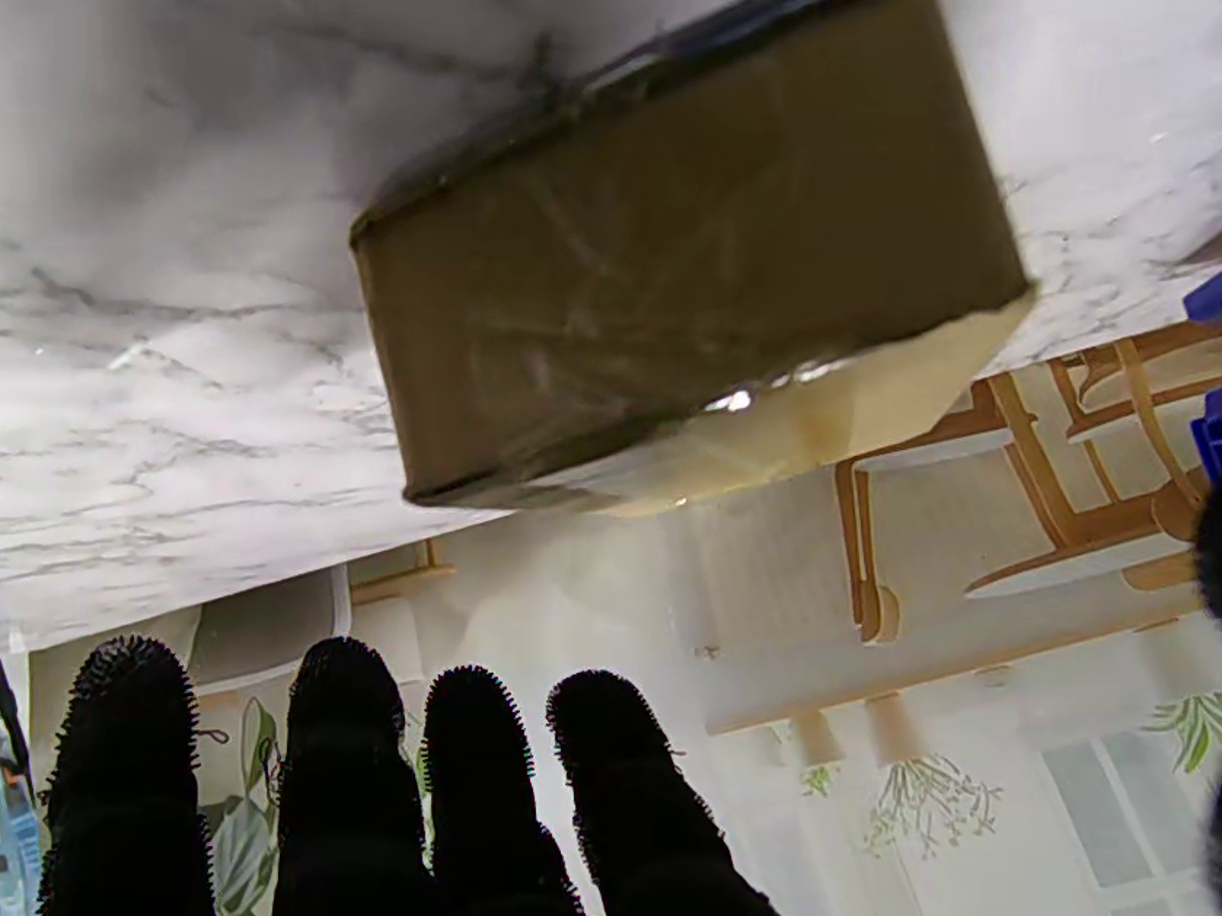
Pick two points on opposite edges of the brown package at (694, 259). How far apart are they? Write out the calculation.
Actual size ≈ 8.1 cm
Endpoints: (380, 366), (988, 159)
Size in pixels = sqrt((988 - 380)^2 + (366 - 159)^2) = 642 px
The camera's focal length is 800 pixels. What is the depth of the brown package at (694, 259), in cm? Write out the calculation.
Depth = focal length * actual size / size in pixels = 800 * 8.1 / 642 = 10.1 cm
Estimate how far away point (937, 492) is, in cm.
66.0
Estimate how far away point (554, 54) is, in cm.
9.6
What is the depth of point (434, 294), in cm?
11.3
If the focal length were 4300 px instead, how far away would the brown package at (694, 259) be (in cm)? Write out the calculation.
Depth = focal length * actual size / size in pixels = 4300 * 8.1 / 642 = 54.3 cm
